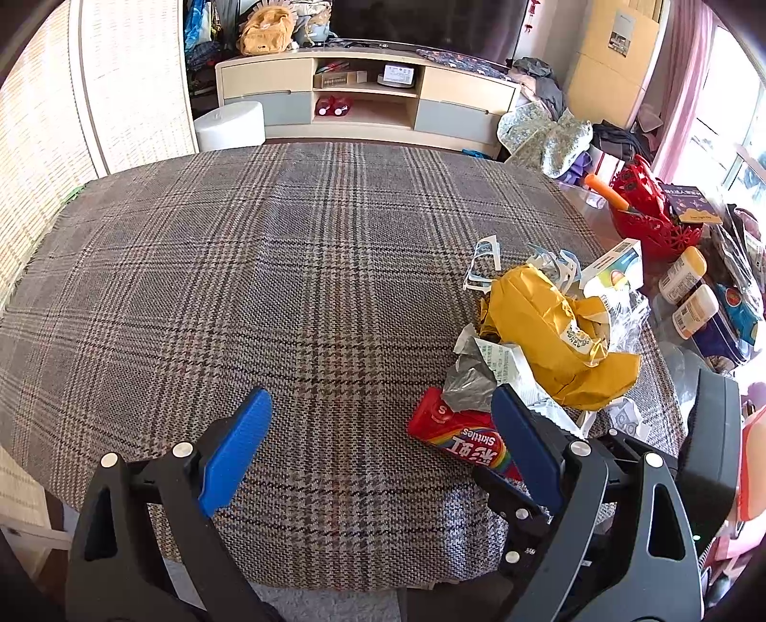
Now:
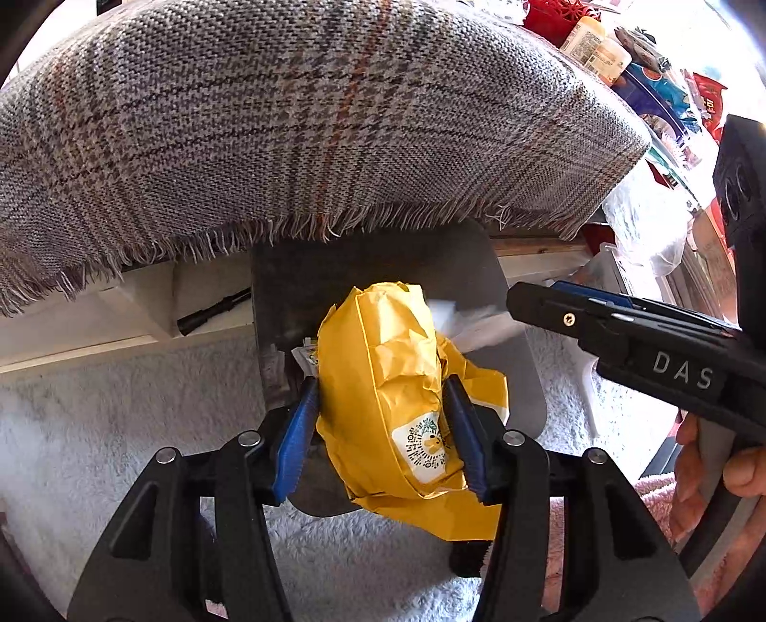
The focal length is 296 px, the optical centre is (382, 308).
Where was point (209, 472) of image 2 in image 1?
on the gripper
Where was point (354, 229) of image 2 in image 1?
hidden
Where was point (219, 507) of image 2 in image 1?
on the gripper
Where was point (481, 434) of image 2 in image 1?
on the gripper
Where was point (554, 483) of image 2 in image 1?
on the gripper
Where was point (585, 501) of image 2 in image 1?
on the gripper
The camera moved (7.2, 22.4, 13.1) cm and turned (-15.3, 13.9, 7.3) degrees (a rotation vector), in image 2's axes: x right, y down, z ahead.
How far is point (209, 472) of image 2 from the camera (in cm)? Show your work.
Same point in image 1: it moves with the camera, so can't triangulate
Estimated depth ≈ 6.0 cm
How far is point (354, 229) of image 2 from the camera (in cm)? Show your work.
Same point in image 1: hidden, so can't triangulate
Estimated depth ≈ 19.3 cm
